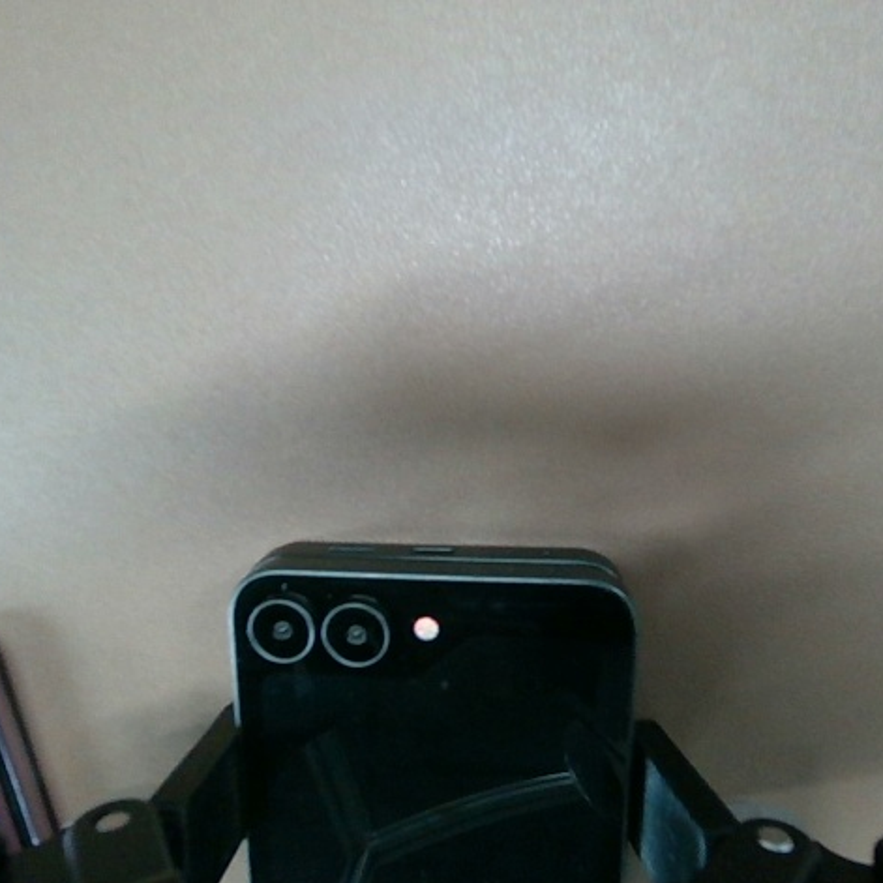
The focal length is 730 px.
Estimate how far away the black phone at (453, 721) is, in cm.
13.3
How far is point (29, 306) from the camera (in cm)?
13.3
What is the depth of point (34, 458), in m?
0.139
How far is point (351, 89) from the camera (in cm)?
12.1
